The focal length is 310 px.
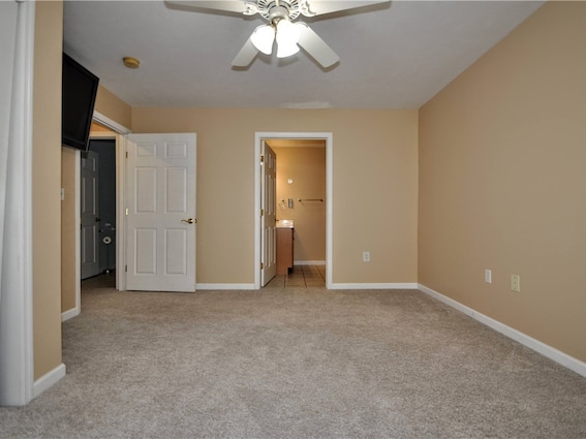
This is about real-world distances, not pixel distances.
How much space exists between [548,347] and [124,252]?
4.27m

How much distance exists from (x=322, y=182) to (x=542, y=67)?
422 cm

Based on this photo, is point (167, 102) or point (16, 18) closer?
point (16, 18)

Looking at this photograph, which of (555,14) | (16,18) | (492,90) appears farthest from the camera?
(492,90)

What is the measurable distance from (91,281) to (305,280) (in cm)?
312

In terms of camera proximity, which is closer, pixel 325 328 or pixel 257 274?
pixel 325 328

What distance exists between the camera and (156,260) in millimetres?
3846

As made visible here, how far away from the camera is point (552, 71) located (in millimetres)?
2021

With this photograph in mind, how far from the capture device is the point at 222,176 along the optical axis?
4.03m

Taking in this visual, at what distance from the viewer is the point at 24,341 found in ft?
4.92

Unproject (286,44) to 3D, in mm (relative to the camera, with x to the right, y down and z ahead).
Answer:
(-39, -1072, 1888)

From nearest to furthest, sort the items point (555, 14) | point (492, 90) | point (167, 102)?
point (555, 14), point (492, 90), point (167, 102)

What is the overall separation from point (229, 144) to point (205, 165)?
43 centimetres

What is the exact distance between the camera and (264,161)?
163 inches

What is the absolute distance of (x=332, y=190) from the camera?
406cm

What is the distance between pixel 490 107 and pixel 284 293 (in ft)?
9.25

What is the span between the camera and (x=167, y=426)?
1.35 m

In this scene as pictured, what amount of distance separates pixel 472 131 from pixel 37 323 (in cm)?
353

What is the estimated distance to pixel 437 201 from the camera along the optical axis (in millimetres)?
3546

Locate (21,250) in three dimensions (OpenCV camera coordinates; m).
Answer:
(-1.32, 0.15, 1.49)

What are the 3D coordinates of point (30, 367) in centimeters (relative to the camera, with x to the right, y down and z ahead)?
(-131, 74, 152)

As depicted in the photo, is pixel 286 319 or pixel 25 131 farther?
pixel 286 319

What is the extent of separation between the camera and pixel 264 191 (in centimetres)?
416
